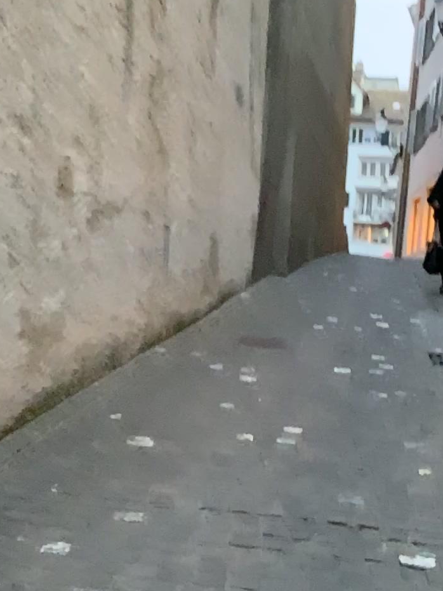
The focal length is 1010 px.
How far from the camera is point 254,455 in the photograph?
4.10 meters

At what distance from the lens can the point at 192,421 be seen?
14.9 feet

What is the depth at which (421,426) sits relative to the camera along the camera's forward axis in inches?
190

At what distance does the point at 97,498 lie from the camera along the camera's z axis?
3.49m

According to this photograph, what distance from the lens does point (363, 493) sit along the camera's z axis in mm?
3762

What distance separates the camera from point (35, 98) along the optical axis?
4164mm

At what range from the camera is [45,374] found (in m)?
4.45
